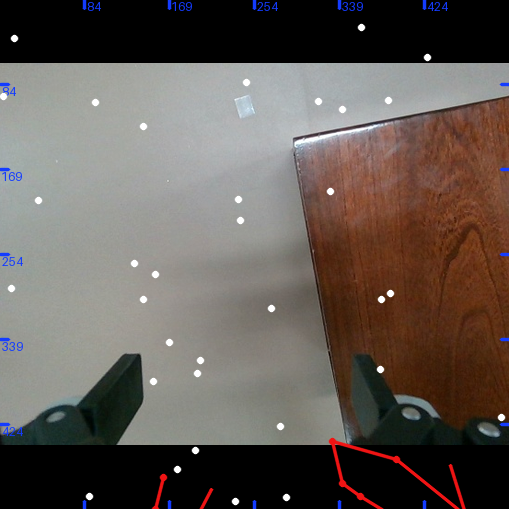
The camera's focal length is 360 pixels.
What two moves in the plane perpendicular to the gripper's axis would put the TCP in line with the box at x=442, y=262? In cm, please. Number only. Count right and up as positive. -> 18.2, 1.1
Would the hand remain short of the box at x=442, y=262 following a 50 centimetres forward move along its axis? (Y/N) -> N
